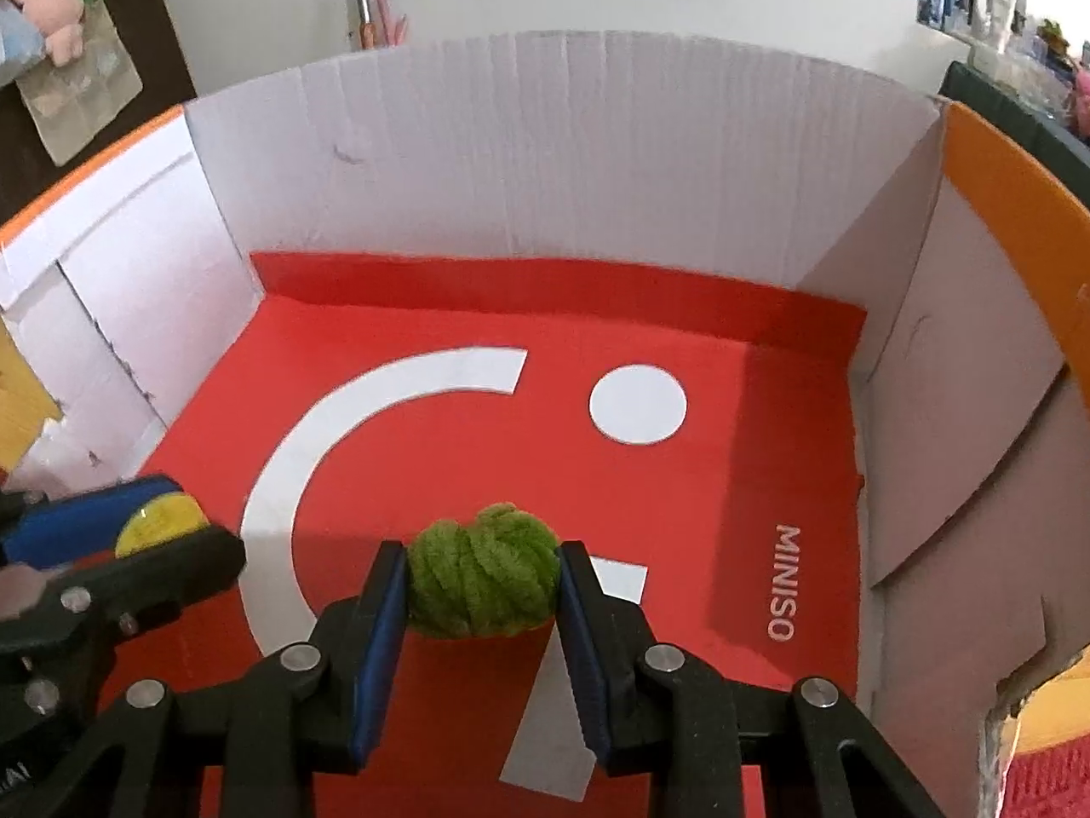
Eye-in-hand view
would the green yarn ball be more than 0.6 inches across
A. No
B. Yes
B. Yes
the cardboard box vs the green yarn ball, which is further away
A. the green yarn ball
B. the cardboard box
B. the cardboard box
